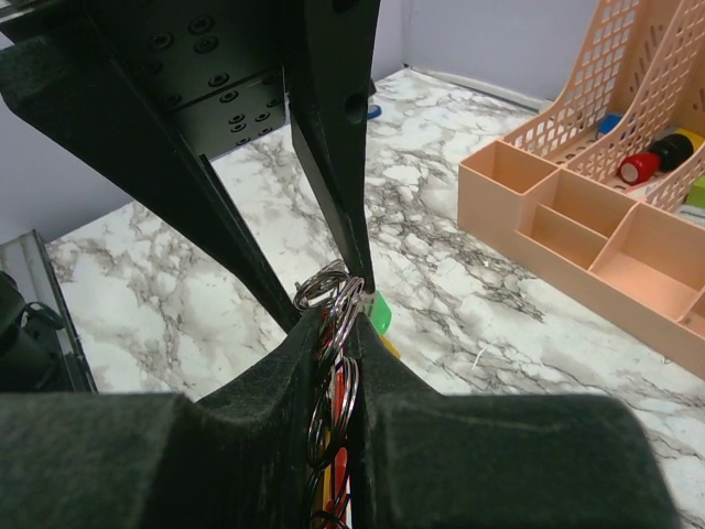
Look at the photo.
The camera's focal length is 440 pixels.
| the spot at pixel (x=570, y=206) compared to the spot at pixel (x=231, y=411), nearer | spot at pixel (x=231, y=411) |
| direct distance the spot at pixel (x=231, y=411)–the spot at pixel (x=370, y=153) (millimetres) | 626 |
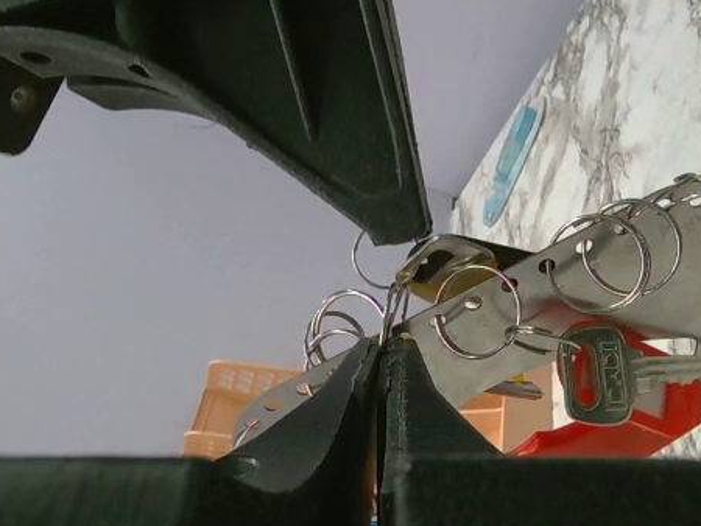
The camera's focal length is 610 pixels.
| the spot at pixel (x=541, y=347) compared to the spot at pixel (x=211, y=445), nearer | spot at pixel (x=541, y=347) |
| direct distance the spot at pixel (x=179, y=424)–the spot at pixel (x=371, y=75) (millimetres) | 633 |
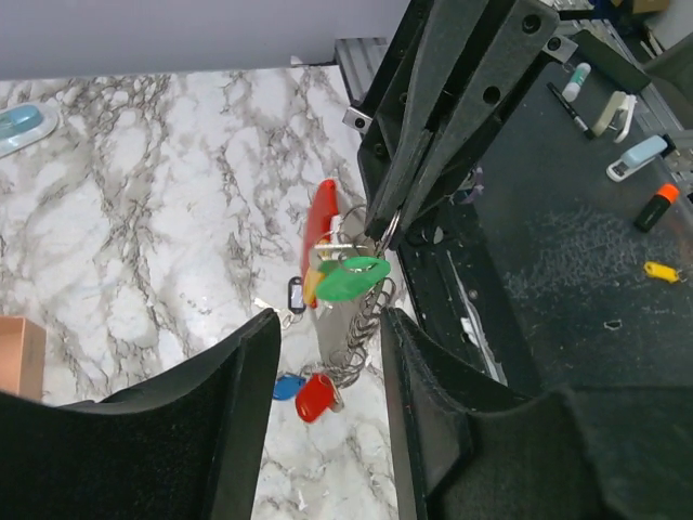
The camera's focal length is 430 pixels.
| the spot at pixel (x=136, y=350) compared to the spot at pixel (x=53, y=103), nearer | spot at pixel (x=136, y=350) |
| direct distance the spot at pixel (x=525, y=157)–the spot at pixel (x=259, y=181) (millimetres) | 416 |
